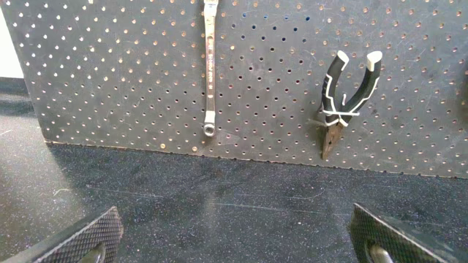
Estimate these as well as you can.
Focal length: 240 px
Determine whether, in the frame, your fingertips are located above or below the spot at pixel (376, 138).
below
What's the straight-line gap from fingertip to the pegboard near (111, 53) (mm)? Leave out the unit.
321
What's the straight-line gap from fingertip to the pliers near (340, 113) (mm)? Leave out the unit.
254
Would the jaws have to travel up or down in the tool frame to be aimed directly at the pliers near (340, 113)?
down
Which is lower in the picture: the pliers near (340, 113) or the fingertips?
the fingertips
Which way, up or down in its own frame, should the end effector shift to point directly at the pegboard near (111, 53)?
up
